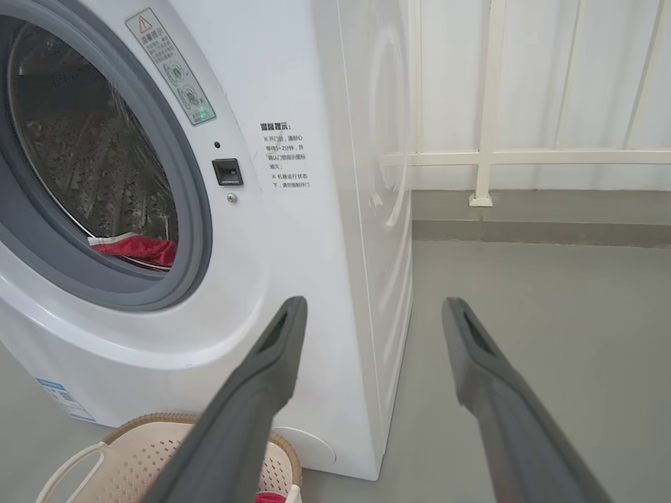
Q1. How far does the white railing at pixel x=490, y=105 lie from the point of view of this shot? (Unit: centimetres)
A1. Around 104.3 cm.

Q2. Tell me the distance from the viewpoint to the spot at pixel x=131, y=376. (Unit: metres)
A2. The depth is 0.493 m.

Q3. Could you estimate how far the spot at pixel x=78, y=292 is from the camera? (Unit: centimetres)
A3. About 45.8 cm.

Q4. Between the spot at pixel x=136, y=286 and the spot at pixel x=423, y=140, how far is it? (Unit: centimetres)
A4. They're about 105.1 cm apart.

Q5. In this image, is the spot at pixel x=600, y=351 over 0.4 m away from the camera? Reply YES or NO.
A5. YES

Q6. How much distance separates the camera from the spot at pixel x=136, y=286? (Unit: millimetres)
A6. It's 464 mm away.

